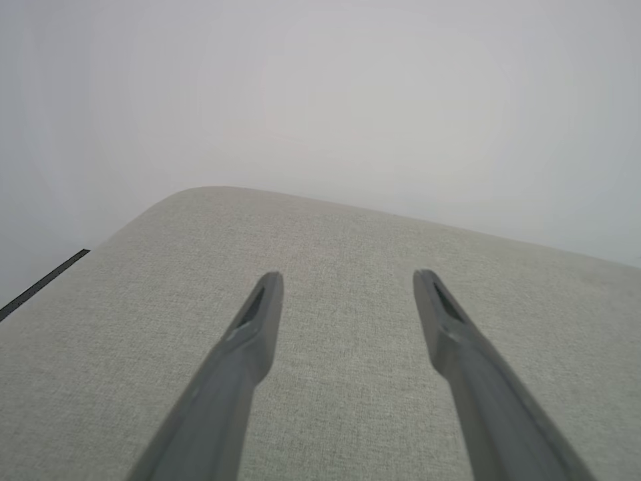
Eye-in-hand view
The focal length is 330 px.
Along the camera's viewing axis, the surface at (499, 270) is 0.370 meters out.
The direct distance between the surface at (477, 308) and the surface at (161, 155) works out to 0.660 meters.
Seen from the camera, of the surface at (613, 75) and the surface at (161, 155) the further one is the surface at (161, 155).
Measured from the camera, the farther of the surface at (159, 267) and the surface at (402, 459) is the surface at (159, 267).
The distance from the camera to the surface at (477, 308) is 0.305 meters.
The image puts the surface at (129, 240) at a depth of 0.373 meters.
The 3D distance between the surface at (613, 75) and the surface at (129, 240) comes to 0.751 meters.
